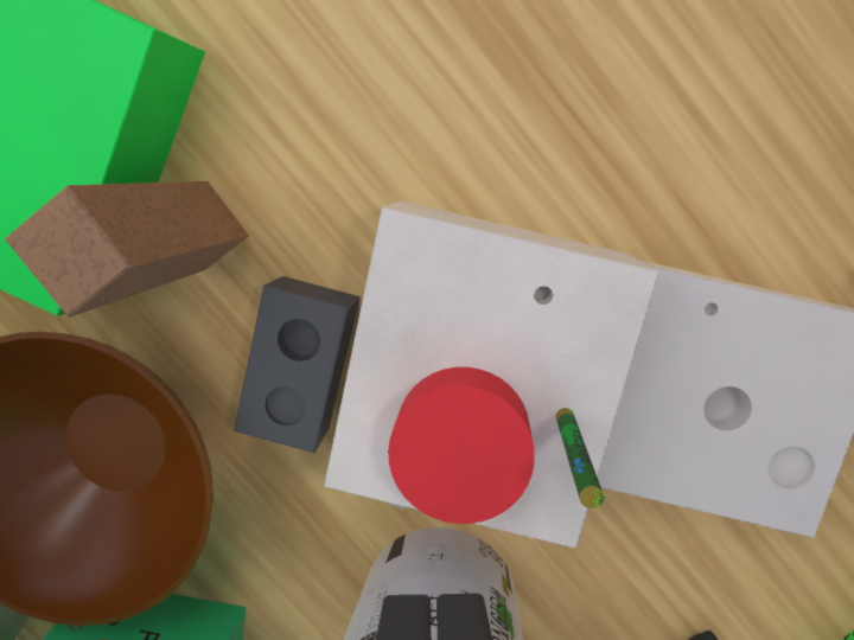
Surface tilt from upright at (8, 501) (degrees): 42
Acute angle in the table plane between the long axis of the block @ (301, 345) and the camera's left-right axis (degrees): 76
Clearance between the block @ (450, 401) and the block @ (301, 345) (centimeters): 0.8
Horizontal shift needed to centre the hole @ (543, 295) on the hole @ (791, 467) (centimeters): 12.3
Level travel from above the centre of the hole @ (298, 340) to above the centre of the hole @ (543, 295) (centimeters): 9.3
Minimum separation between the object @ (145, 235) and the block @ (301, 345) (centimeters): 2.1
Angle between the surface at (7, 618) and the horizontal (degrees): 80
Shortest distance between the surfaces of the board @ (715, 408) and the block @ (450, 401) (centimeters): 0.6
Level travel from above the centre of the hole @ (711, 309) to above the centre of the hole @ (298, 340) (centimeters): 15.5
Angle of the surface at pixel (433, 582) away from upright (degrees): 2
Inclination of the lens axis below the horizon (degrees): 77
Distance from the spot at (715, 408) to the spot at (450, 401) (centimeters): 12.6
